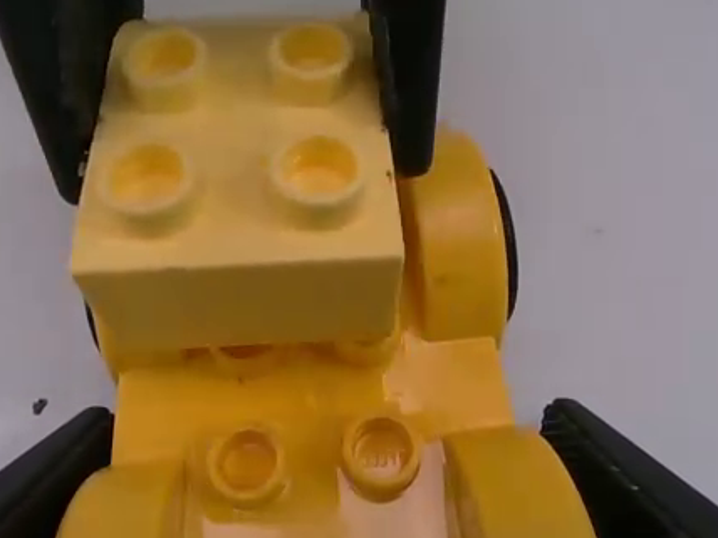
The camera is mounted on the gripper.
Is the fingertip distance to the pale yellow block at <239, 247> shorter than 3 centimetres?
nope
